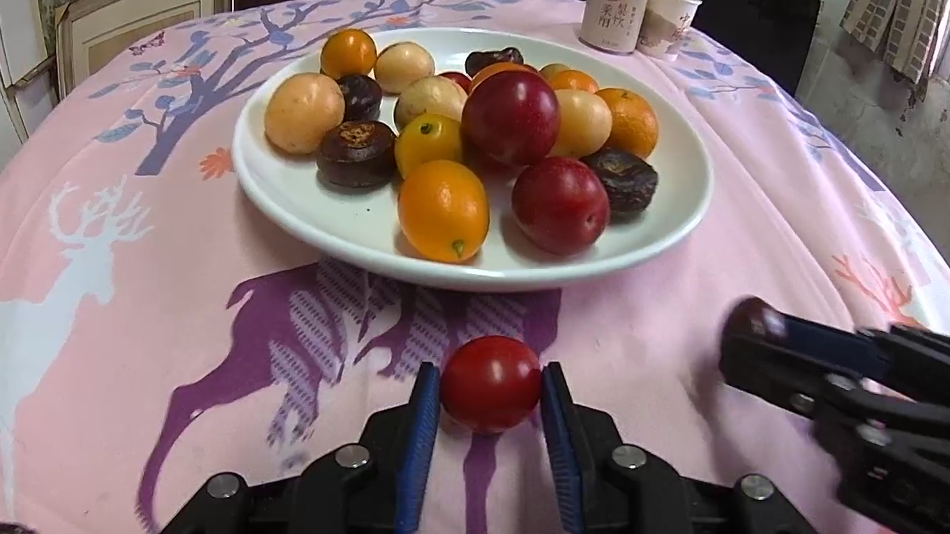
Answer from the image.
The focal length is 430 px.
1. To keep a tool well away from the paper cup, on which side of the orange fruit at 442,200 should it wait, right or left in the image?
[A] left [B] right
[A] left
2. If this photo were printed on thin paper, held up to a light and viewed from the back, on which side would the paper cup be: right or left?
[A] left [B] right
[A] left
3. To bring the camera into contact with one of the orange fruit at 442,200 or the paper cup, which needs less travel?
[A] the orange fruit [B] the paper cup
[A] the orange fruit
